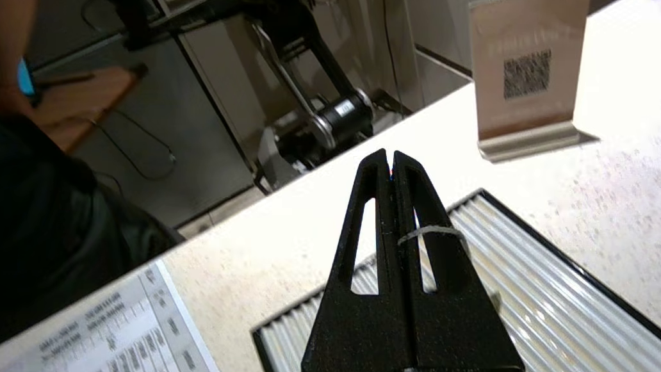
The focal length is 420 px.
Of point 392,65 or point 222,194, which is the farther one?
point 222,194

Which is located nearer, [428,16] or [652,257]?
[652,257]

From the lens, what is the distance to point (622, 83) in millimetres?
442

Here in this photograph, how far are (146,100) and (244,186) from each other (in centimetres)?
55.0

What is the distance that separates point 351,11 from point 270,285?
1494mm

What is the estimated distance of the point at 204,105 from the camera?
5.425 ft

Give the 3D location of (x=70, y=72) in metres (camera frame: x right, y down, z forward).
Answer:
(-0.785, -0.346, 1.313)

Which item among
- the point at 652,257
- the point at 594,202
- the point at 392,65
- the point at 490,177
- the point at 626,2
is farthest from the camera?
the point at 392,65

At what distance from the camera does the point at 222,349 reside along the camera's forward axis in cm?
36.1

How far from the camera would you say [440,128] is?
476 millimetres

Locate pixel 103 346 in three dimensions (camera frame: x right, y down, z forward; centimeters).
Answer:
(-21.1, 15.0, 40.0)

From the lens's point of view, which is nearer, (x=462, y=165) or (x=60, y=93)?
(x=462, y=165)

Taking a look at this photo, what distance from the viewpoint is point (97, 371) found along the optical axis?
15.04 inches

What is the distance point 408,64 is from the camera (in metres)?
1.500

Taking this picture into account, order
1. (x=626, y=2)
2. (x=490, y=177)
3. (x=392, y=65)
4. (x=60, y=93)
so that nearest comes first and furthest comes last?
(x=490, y=177), (x=626, y=2), (x=60, y=93), (x=392, y=65)

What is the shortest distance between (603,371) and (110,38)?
4.893 feet

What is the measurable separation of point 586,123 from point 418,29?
1008 mm

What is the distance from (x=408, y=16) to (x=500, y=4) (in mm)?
1084

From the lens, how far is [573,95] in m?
0.393

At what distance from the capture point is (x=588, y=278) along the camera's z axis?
6.28 inches

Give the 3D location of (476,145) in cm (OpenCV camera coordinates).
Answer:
(15.8, -4.4, 44.2)

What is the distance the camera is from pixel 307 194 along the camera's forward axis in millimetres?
464

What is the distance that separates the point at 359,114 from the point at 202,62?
2.259ft
